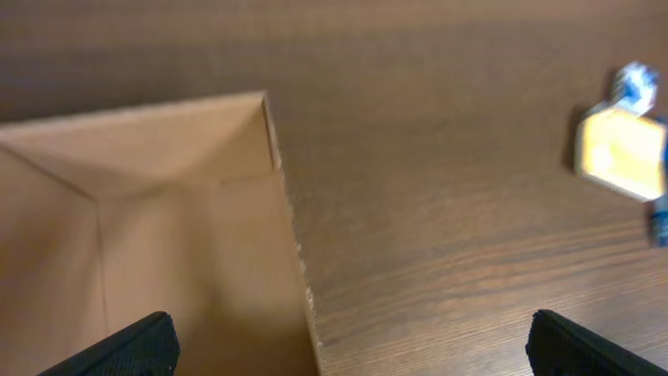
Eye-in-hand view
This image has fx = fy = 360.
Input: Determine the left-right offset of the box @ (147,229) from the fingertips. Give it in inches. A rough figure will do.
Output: It's 6 in left.
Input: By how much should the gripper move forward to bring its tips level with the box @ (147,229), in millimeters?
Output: Around 156 mm forward.
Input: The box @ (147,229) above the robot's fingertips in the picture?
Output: Yes.
